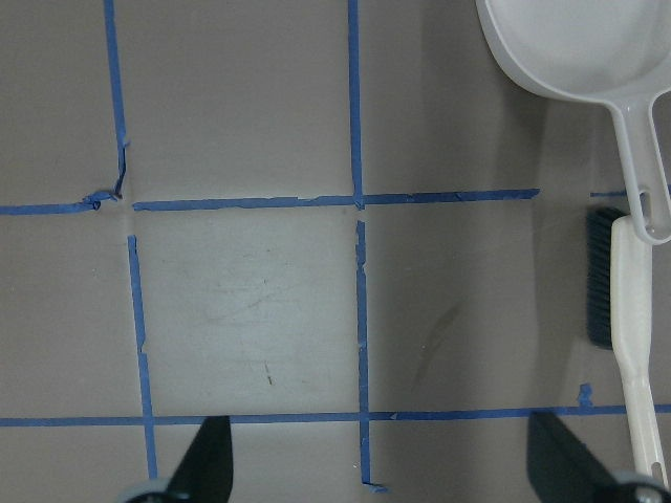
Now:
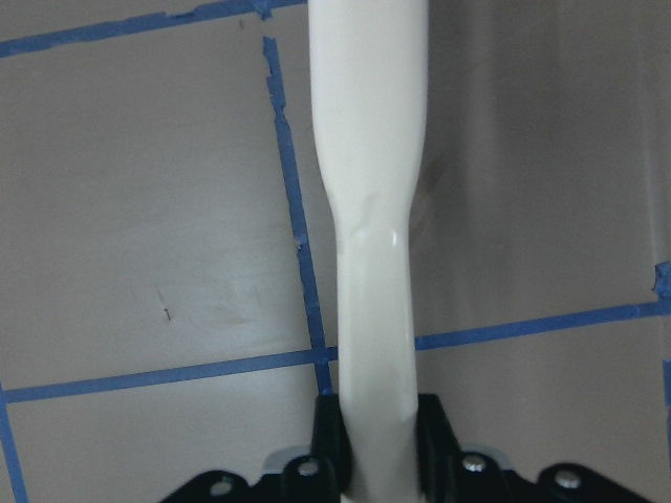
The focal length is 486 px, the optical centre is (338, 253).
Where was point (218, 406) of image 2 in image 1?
[295, 441]
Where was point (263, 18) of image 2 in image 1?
[359, 209]
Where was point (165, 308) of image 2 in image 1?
[269, 377]
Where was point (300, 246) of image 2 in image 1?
[361, 348]
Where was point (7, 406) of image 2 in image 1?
[154, 426]
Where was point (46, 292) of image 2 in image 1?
[193, 358]
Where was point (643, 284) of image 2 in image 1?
[571, 396]
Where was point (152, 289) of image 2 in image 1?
[263, 364]
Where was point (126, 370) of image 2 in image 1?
[238, 412]
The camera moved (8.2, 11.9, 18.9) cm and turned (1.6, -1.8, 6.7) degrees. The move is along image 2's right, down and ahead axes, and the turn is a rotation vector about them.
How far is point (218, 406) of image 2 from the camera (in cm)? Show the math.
Match in image 1: (295, 441)
Lens distortion: small
With the camera's turn undone = (295, 441) rotated by (-1.6, 1.8, -6.7) degrees = (333, 459)
Shift in x = 333 - 218 = 115 px
Pixels from centre = 333 - 338 = -5 px
Depth = (focal length · move right - pixels from centre · move ahead) / shift = (486 · 8.2 - (-5) · 18.9) / 115 = (3985.2 - (-94.5)) / 115 = 4079.7 / 115 = 35.5 cm
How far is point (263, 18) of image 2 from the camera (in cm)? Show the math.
Match in image 1: (359, 209)
Lens distortion: small
With the camera's turn undone = (359, 209) rotated by (-1.6, 1.8, -6.7) degrees = (370, 220)
Shift in y = 220 - 18 = 202 px
Pixels from centre = 220 - 253 = -33 px
Depth = (focal length · move down - pixels from centre · move ahead) / shift = (486 · 11.9 - (-33) · 18.9) / 202 = (5783.4 - (-623.7)) / 202 = 6407.1 / 202 = 31.7 cm
